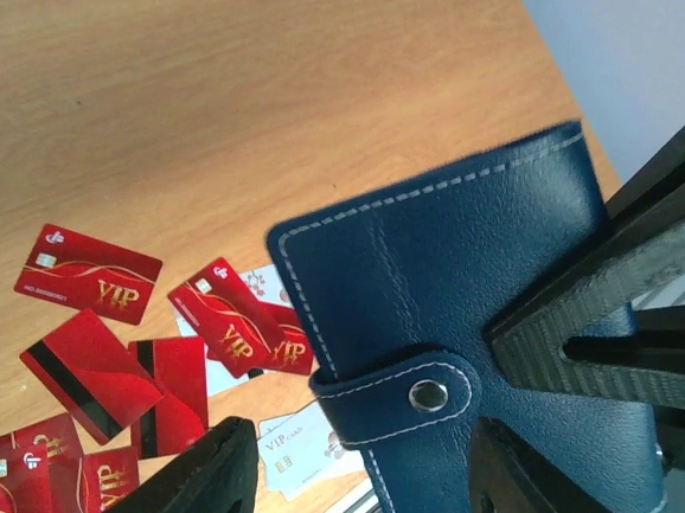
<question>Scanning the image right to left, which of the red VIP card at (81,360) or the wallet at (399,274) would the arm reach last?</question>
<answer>the red VIP card</answer>
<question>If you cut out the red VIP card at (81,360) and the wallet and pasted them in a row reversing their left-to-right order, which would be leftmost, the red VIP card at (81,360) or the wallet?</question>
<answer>the wallet</answer>
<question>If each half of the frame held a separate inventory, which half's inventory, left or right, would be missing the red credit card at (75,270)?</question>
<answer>right</answer>
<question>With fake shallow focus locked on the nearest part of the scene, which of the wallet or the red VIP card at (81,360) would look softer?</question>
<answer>the red VIP card</answer>
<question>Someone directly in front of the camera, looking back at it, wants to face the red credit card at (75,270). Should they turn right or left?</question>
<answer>right</answer>
